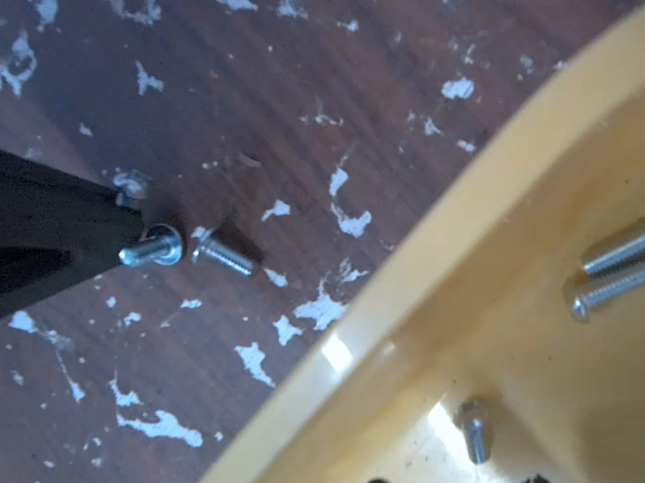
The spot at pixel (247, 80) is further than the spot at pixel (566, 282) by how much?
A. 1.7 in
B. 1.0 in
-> A. 1.7 in
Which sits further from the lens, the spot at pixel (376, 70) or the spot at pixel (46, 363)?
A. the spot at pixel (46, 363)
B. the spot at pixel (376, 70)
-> A. the spot at pixel (46, 363)
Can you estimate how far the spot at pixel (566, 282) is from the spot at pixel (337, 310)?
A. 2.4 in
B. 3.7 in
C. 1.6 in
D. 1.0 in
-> A. 2.4 in
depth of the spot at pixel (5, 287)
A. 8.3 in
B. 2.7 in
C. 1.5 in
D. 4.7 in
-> D. 4.7 in
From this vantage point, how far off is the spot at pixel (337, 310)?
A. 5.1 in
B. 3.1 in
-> A. 5.1 in
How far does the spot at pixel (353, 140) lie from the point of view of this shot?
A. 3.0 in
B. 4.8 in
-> B. 4.8 in
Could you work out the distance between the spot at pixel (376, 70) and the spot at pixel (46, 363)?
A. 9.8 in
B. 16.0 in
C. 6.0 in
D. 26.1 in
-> C. 6.0 in
